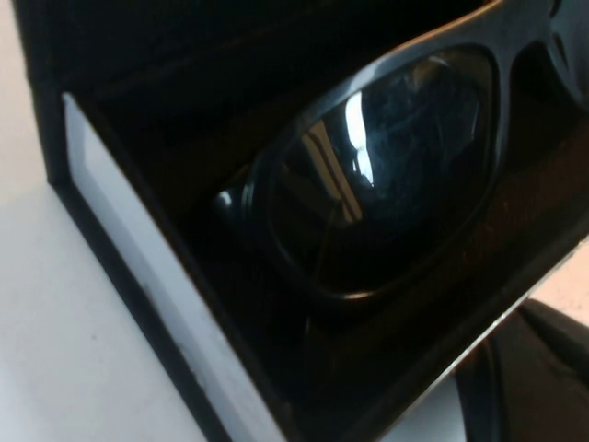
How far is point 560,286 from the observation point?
0.134 m

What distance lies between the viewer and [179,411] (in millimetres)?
104

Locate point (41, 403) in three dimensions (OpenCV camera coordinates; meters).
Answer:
(-0.044, 0.031, 0.099)

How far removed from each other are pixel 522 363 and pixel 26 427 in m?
0.084

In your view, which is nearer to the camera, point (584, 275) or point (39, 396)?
point (39, 396)

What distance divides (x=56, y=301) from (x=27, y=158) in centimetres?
2.9

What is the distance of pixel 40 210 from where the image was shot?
107 mm

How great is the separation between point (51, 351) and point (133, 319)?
0.015 metres

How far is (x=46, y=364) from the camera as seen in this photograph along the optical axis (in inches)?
3.97

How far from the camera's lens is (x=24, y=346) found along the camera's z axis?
0.101 meters

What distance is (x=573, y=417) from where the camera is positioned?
0.072m

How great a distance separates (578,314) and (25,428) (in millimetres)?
120

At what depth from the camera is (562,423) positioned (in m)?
0.070

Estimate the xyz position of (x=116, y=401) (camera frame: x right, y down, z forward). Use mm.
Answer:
(-32, 32, 102)

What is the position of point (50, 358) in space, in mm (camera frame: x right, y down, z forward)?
(-43, 24, 101)

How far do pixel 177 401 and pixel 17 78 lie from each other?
72 mm

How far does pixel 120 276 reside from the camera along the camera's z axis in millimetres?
106

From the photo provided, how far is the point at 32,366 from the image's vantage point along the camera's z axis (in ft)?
0.329
